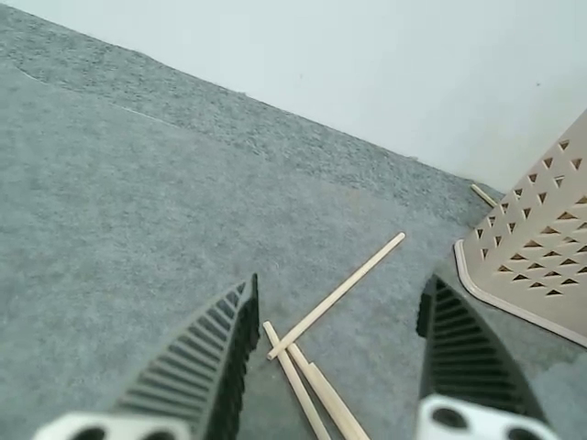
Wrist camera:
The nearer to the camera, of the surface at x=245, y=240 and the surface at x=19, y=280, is the surface at x=19, y=280.
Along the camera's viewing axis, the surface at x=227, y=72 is 0.405 m out.
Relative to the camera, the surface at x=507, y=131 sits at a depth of 0.468 m.
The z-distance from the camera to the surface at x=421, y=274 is 0.289 m.
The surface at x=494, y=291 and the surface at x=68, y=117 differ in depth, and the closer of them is the surface at x=68, y=117.
